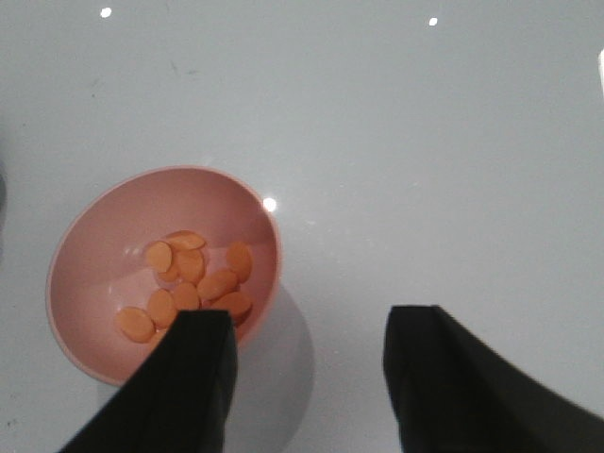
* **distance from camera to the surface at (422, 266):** 306 millimetres
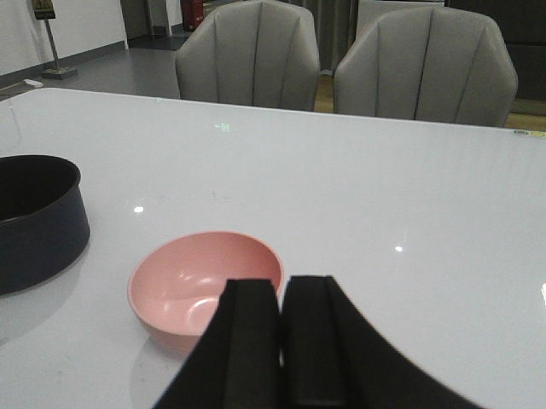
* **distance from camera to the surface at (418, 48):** 1202 millimetres
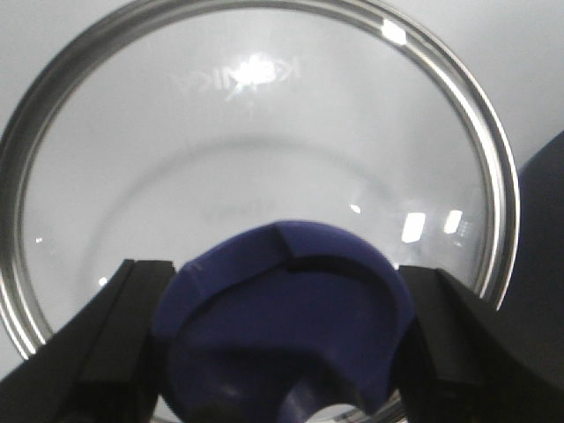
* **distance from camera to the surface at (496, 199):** 164 millimetres
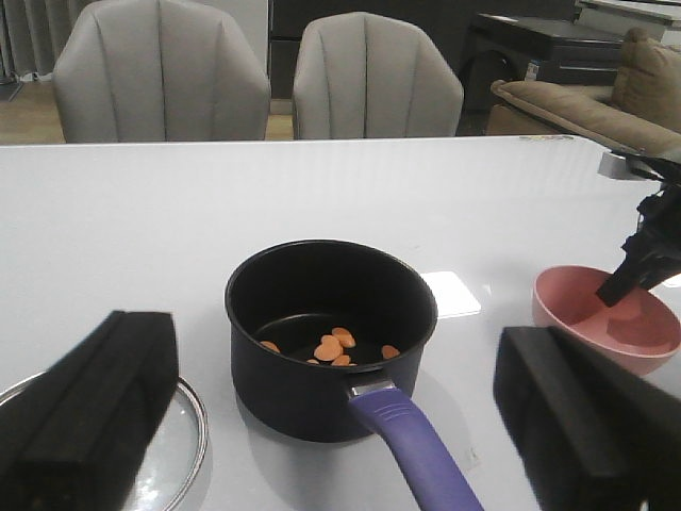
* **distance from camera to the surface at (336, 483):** 374 millimetres
